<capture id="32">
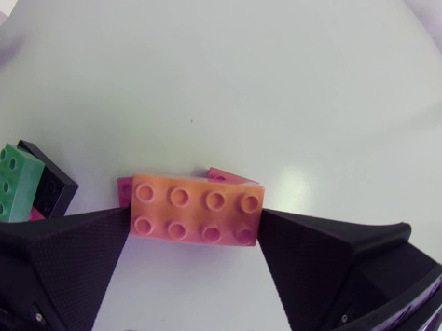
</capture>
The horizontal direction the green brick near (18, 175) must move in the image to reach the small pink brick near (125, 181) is right.
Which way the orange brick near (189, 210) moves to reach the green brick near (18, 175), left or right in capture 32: left.
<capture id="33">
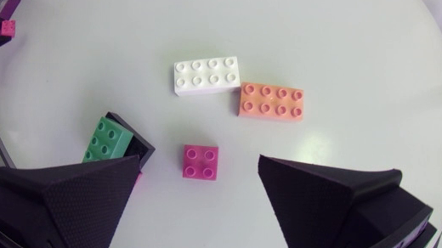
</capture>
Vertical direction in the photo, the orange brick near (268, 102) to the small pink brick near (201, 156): down.
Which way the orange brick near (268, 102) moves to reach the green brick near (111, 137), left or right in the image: left.
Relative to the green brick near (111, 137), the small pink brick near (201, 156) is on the right in the image.
